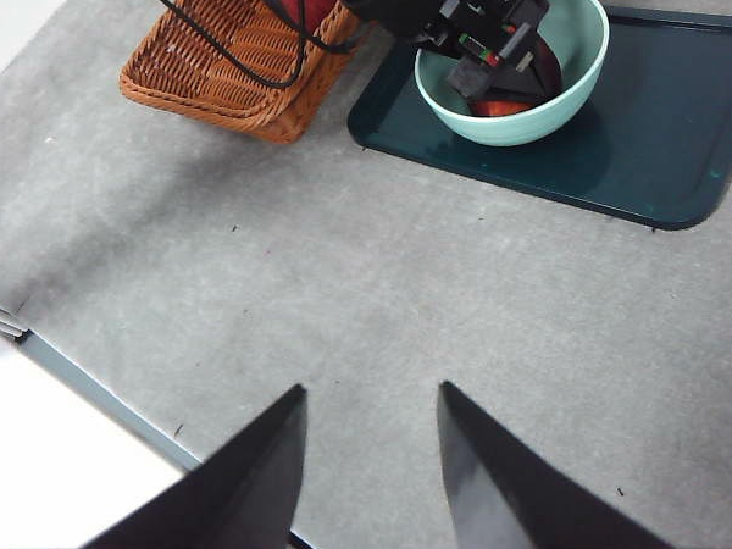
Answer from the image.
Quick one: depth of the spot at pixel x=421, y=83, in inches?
Approx. 14.1 inches.
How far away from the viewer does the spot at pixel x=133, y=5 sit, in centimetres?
Approx. 66.3 centimetres.
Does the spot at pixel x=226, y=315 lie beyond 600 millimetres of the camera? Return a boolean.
False
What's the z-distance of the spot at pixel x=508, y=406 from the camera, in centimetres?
Approx. 30.9 centimetres.
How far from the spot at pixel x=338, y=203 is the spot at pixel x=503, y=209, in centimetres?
Approx. 12.4 centimetres.
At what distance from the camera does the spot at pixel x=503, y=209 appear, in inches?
Approx. 14.4 inches.
